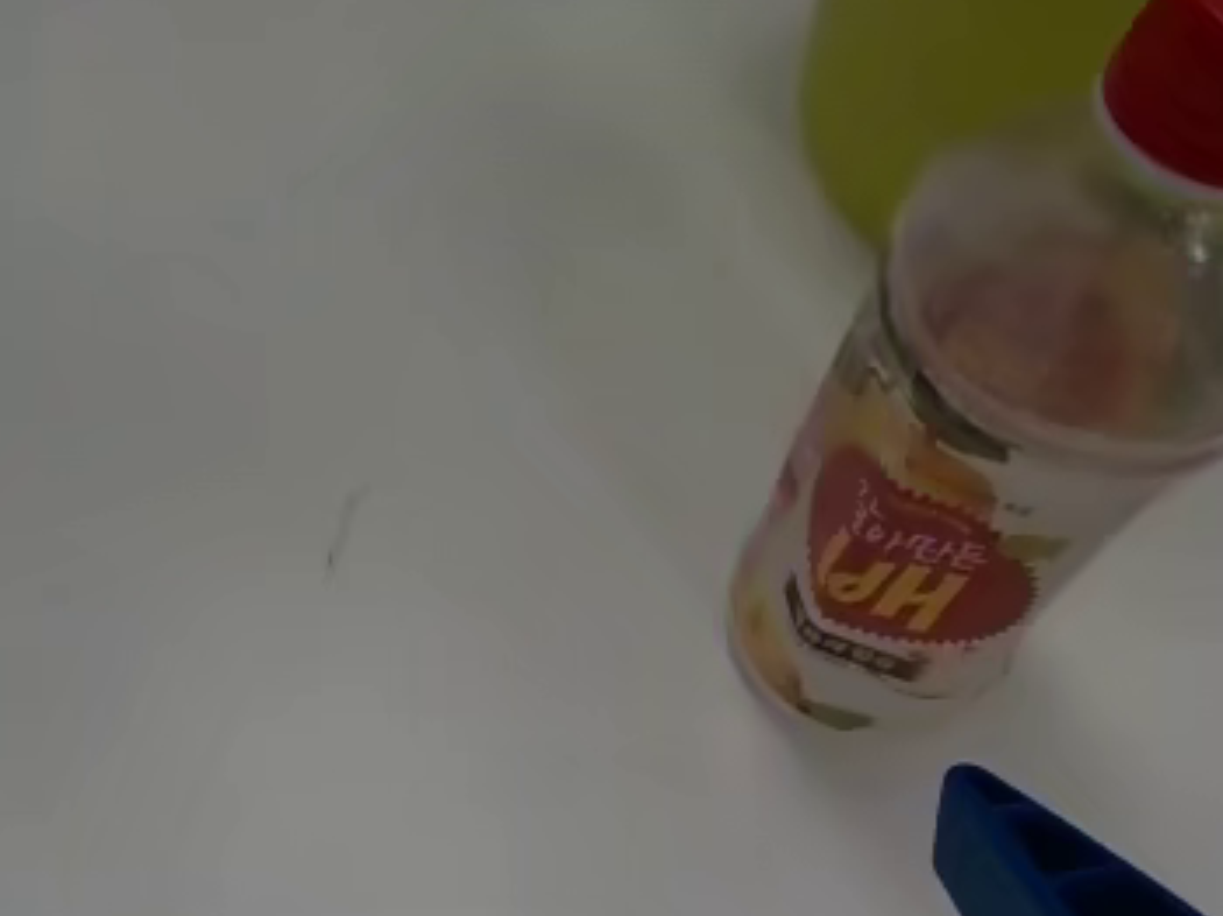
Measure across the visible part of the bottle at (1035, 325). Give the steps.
Real size: about 6.2 cm
Opposite edges: (908, 196), (1183, 475)
Size in the image = sqrt((1183 - 908)^2 + (475 - 196)^2) = 392 px
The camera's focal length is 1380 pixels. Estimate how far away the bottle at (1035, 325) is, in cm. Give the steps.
Distance from the camera = focal length * real size / size in the image = 1380 * 6.2 / 392 = 21.8 cm
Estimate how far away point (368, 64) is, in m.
0.453
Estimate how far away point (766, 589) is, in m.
0.319
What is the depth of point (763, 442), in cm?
38.2
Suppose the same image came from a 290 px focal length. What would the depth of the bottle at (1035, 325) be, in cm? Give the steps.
Distance from the camera = focal length * real size / size in the image = 290 * 6.2 / 392 = 4.6 cm
